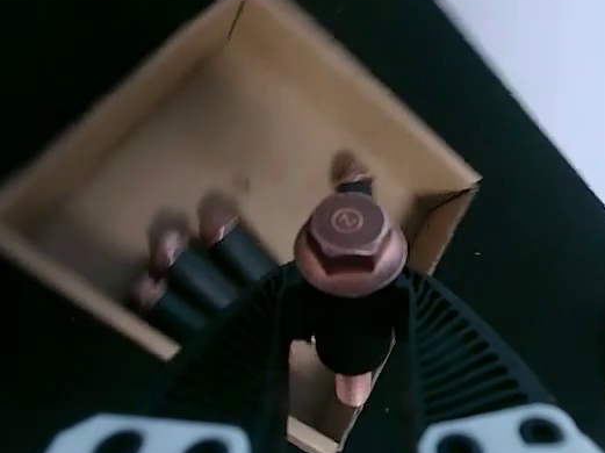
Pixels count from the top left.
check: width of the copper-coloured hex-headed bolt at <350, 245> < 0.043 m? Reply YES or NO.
YES

